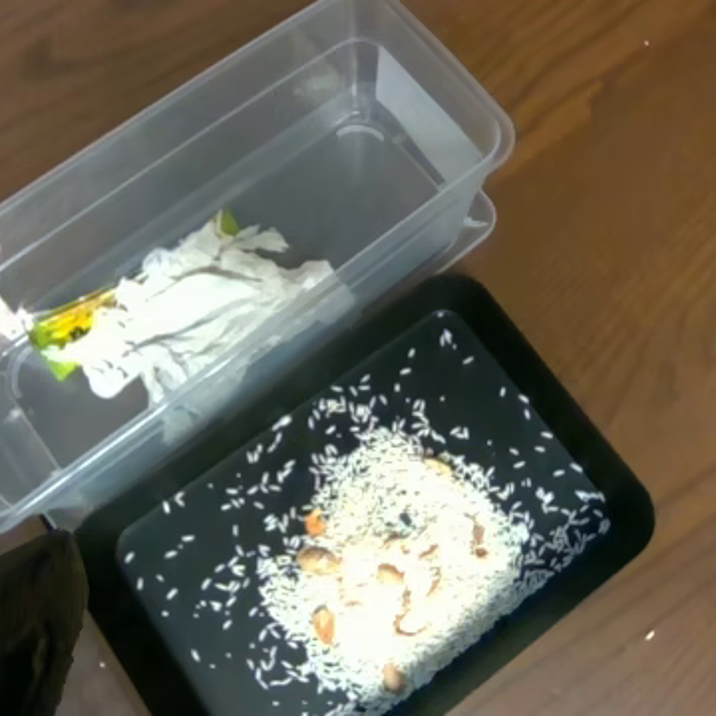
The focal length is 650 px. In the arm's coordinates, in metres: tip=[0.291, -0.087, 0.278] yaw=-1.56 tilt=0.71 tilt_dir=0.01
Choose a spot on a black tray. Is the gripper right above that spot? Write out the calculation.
Black tray: pixel (450, 301)
Going straight down, the gripper lands at: (396, 556)
Offset right in the picture ≈ 0.033 m
Offset up in the picture ≈ 0.154 m
Picture right, in the arm's axes = (cos(yaw), sin(yaw)) = (cos(-1.56), sin(-1.56)) = (0.011, -1.000)
Picture up, in the arm's axes = (-sin(yaw), cos(yaw)) = (1.000, 0.011)
Move = offset right * picture right + offset up * picture up = 0.033 * (0.011, -1.000) + 0.154 * (1.000, 0.011) = (0.154, -0.031) m
Goal = tip + move = (0.291, -0.087) + (0.154, -0.031) = (0.445, -0.118) m
Length of the move = sqrt(0.154^2 + (-0.031)^2) = 0.157 m
Lined up (within 0.02 m)? 0.157 >= 0.02, so no
